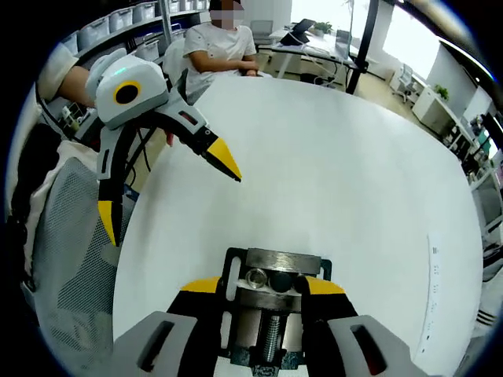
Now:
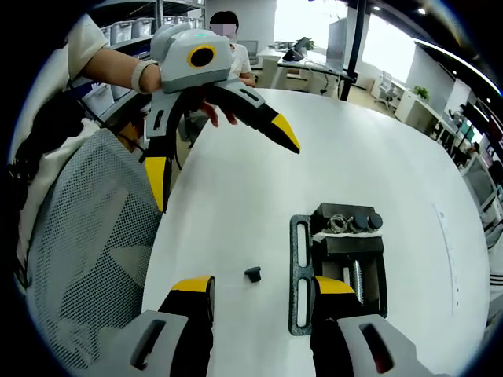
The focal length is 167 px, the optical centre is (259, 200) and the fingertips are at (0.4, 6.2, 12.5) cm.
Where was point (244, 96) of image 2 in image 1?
[182, 120]
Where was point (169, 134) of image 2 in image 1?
[115, 174]
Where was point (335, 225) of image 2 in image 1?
[253, 279]
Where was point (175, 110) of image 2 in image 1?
[119, 146]
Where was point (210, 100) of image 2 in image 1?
[153, 125]
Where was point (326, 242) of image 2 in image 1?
[240, 293]
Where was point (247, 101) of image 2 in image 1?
[184, 127]
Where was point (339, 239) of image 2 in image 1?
[255, 292]
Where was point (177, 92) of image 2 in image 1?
[119, 127]
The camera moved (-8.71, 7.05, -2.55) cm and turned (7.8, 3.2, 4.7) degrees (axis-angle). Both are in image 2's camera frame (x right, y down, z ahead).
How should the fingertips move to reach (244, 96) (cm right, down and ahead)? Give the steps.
In image 1: (182, 120)
Lens distortion: too large to triangulate
Estimated depth ≈ 16.4 cm
Right of the camera ≈ -1.7 cm
Down from the camera ≈ -12.0 cm
Offset = (right, down, depth) − fingertips = (-1.7, -12.0, 16.4) − (0.4, 6.2, 12.5) = (-2.1, -18.2, 3.9) cm
Between the fingers? no
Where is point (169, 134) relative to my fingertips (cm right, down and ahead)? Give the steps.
In image 1: (115, 174)
Lens distortion: too large to triangulate
Estimated depth ≈ 13.4 cm
Right of the camera ≈ -8.7 cm
Down from the camera ≈ -6.3 cm
Offset = (right, down, depth) − fingertips = (-8.7, -6.3, 13.4) − (0.4, 6.2, 12.5) = (-9.1, -12.5, 0.9) cm
Between the fingers? no
